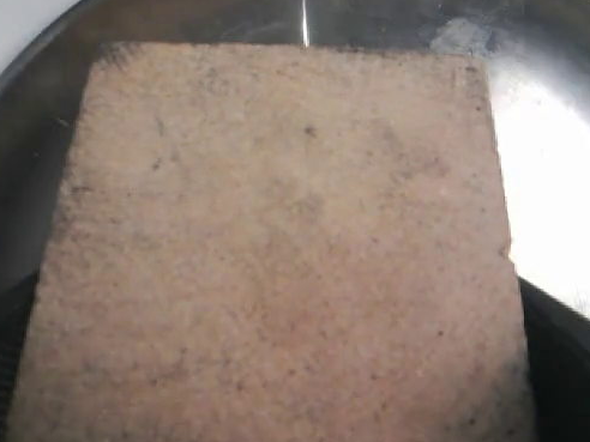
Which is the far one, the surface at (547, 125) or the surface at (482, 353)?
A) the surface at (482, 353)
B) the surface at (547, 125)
B)
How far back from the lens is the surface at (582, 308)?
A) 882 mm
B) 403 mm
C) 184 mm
C)
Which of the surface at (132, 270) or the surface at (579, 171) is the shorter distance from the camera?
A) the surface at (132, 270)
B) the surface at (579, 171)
A)
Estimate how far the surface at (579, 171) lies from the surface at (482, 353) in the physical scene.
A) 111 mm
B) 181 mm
A)
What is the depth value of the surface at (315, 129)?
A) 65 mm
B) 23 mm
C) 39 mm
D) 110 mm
D)
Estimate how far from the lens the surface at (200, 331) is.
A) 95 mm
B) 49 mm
A)
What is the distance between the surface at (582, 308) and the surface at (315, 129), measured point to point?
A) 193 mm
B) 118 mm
B)
